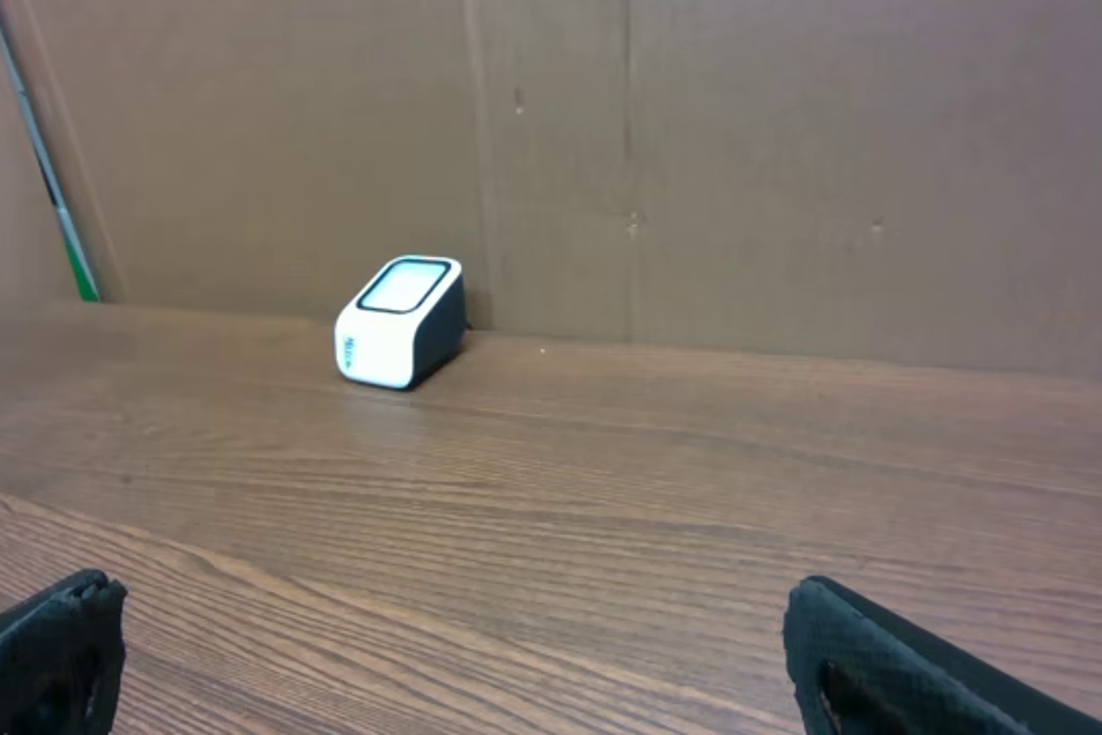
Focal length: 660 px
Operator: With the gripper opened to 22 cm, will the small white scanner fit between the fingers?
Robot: Yes
